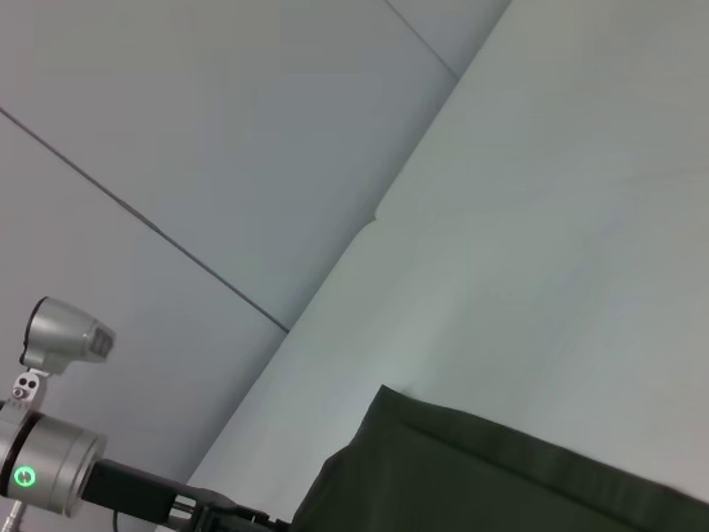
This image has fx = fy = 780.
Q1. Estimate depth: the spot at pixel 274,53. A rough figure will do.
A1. About 89 centimeters.

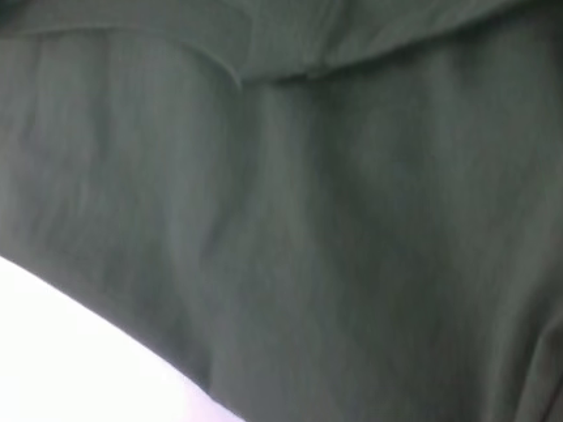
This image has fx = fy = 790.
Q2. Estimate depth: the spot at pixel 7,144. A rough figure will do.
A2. About 34 centimeters.

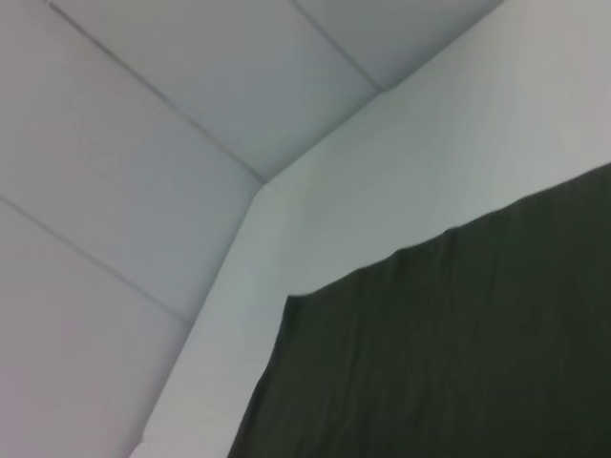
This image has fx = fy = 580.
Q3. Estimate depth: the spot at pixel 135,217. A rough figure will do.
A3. About 109 centimeters.

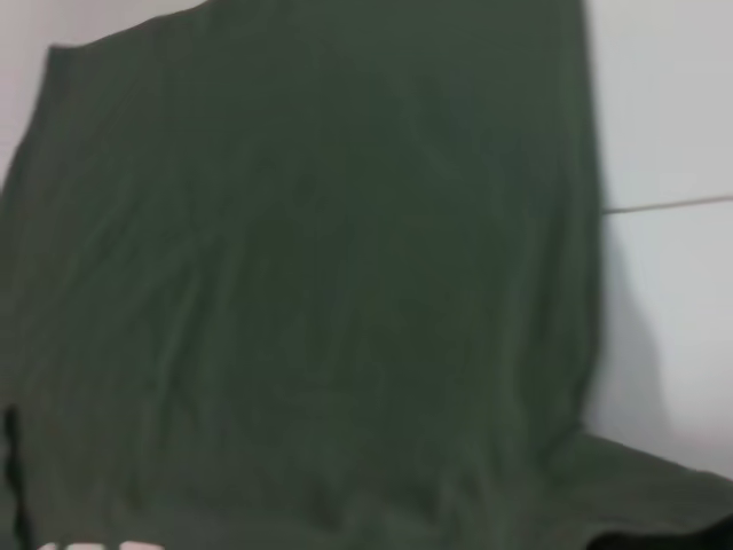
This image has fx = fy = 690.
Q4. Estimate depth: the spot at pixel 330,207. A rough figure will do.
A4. About 46 centimeters.

